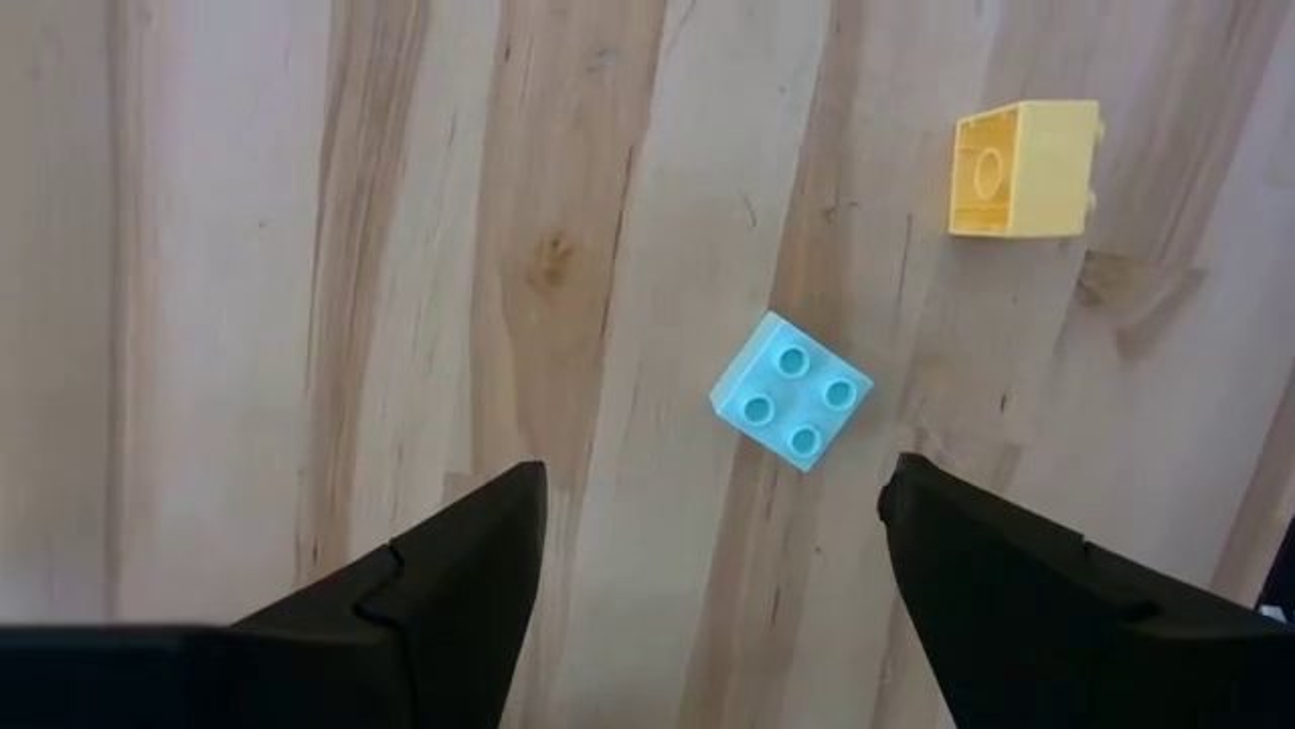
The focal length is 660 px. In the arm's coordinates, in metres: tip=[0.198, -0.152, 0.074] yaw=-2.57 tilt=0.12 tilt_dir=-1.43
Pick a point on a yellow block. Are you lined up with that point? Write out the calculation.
Yellow block: at (1024, 171)
Going straight down, the gripper lands at: (672, 364)
Error right in the image ≈ 0.083 m
Error up in the image ≈ 0.054 m
Image right, in the arm's axes = (cos(yaw), sin(yaw)) = (cos(-2.57), sin(-2.57)) = (-0.841, -0.541)
Image up, in the arm's axes = (-sin(yaw), cos(yaw)) = (0.541, -0.841)
Move = error right · image right + error up · image up = 0.083 · (-0.841, -0.541) + 0.054 · (0.541, -0.841) = (-0.041, -0.090) m
Goal = tip + move = (0.198, -0.152) + (-0.041, -0.090) = (0.157, -0.242) m
Distance to move = √((-0.041)² + (-0.090)²) = 0.099 m
Lined up (within 0.02 m)? 0.099 ≥ 0.02, so no
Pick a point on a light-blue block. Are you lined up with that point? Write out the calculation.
Light-blue block: at (792, 389)
Going straight down, the gripper lands at: (672, 364)
Error right in the image ≈ 0.031 m
Error up in the image ≈ -0.003 m
Image right, in the arm's axes = (cos(yaw), sin(yaw)) = (cos(-2.57), sin(-2.57)) = (-0.841, -0.541)
Image up, in the arm's axes = (-sin(yaw), cos(yaw)) = (0.541, -0.841)
Move = error right · image right + error up · image up = 0.031 · (-0.841, -0.541) + (-0.003) · (0.541, -0.841) = (-0.028, -0.014) m
Goal = tip + move = (0.198, -0.152) + (-0.028, -0.014) = (0.170, -0.166) m
Distance to move = √((-0.028)² + (-0.014)²) = 0.031 m
Lined up (within 0.02 m)? 0.031 ≥ 0.02, so no
